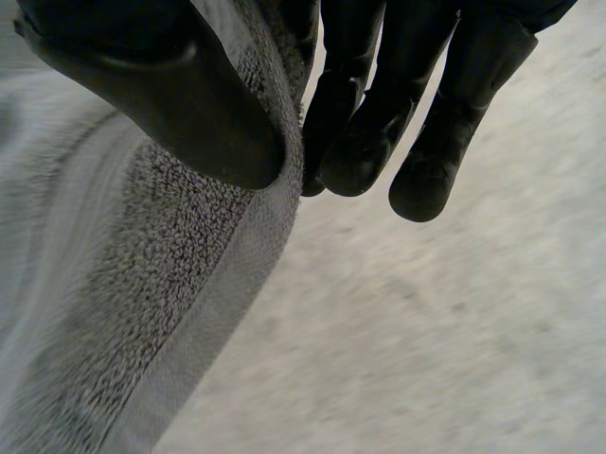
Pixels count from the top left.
### Is the separation between pixel (320, 358) and the camera under 36 cm? (Y/N)
N

### Along the viewing direction, how far away is pixel (397, 351) in cm?
~48.9 cm

### distance from camera to pixel (579, 242) in cm?
~51.1 cm

